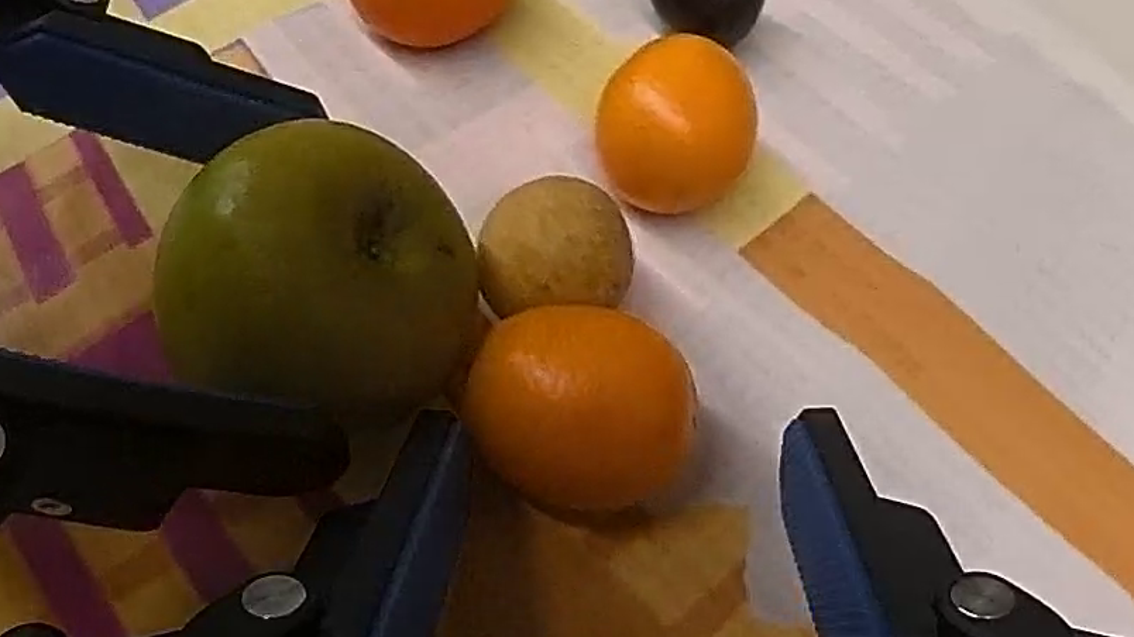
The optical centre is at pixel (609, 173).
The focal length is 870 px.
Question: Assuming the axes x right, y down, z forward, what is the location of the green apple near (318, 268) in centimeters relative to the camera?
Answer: (-3.9, 0.9, 10.6)

